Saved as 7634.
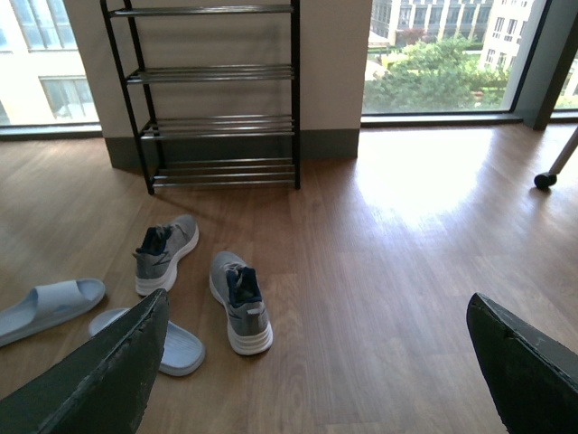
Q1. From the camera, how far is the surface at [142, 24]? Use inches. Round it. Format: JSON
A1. {"value_in": 44}

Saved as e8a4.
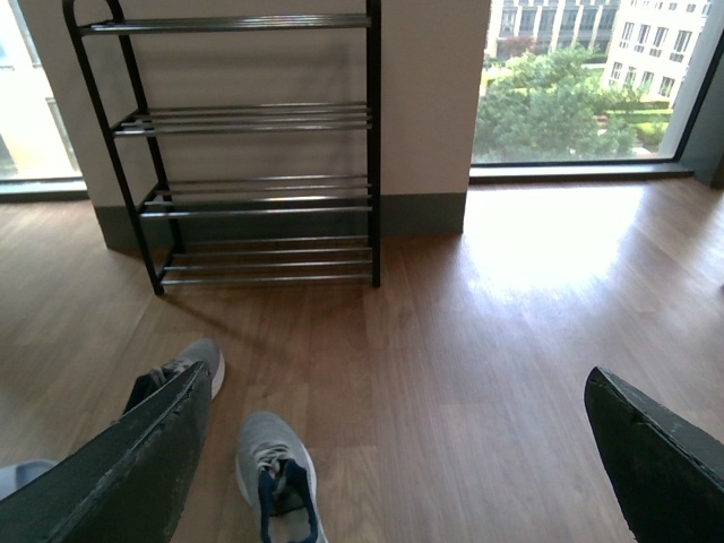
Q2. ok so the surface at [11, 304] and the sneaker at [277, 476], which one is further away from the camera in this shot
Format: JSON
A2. {"value": "surface at [11, 304]"}

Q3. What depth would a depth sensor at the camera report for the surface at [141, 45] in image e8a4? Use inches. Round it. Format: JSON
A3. {"value_in": 35}

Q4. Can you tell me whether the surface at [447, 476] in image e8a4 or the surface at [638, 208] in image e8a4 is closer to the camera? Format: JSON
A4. {"value": "surface at [447, 476] in image e8a4"}

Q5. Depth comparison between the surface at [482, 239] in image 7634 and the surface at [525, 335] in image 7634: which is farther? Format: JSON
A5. {"value": "surface at [482, 239] in image 7634"}

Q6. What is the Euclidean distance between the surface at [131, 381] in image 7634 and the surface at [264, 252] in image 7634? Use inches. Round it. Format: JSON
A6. {"value_in": 34}

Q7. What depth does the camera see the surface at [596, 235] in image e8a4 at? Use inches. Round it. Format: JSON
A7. {"value_in": 48}

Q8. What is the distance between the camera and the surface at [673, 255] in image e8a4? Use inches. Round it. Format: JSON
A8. {"value_in": 44}

